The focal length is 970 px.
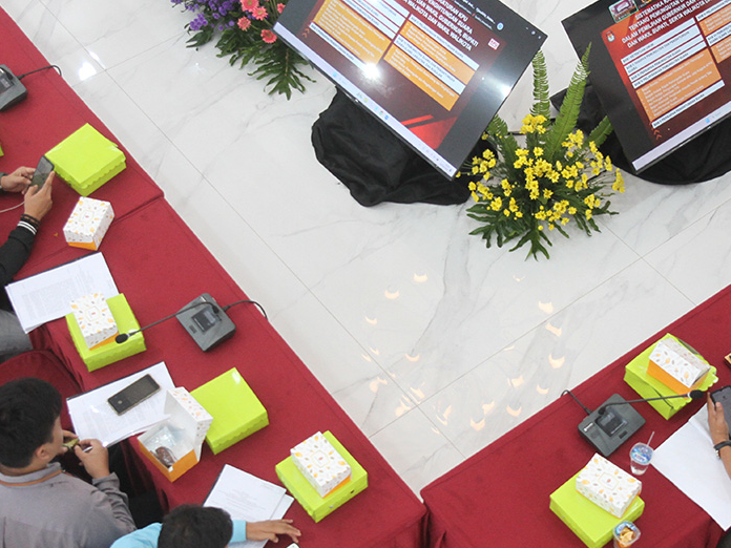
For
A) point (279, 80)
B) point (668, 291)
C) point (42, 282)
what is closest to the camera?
point (42, 282)

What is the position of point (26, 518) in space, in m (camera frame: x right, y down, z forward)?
(-0.98, 0.71, 2.90)

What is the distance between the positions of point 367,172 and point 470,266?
2.27ft

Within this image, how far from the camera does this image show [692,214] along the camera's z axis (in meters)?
4.59

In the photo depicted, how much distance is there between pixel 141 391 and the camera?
3284mm

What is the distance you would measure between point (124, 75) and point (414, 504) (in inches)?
127

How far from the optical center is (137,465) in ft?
11.5

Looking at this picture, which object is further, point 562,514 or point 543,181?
point 543,181

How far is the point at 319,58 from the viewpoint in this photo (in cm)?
438

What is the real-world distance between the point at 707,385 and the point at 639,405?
237 mm

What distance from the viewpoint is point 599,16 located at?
12.9 ft

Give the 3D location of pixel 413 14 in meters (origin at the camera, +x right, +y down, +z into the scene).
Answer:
(0.20, -1.10, 4.07)

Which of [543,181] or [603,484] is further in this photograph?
[543,181]

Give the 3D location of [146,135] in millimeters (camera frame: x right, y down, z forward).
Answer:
(-1127, -715, 5103)

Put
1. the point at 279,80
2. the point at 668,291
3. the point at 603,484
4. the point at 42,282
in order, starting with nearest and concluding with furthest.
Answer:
the point at 603,484, the point at 42,282, the point at 668,291, the point at 279,80

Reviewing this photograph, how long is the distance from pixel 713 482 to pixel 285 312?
6.93 ft

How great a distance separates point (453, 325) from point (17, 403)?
204 cm

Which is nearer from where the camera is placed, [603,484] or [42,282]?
[603,484]

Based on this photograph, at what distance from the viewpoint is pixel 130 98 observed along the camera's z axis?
17.2 ft

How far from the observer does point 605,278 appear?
174 inches

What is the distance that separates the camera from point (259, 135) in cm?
504

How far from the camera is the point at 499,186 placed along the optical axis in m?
4.60

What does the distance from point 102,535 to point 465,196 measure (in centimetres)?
244
